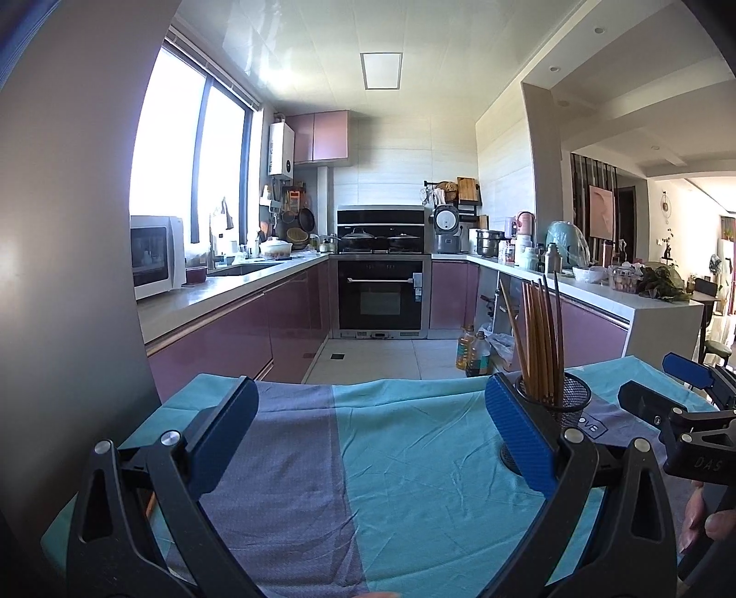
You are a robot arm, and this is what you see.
**What's the distance from my viewpoint to point <424, 71> (metres)? Roughly is fine.**
1.6 meters

**In this photo, does point <305, 144> lie less than 3.9 meters from the point the shot was taken from? (Y/N)**
Y

**What is the Euclidean distance between point <424, 71> and point <305, 144> (metres)? Roughly is fine.**
1.3 meters

**From where this photo was taken, how far away is point <306, 128> (metres)? Roughly is fine.**
2.4 meters

**For this image, determine the depth of point <337, 202>. Report lengths in metres. Roughly is fine.**
2.8 meters

**Order point <327, 498> and point <419, 238> by distance to the camera: which is closest?**
point <327, 498>

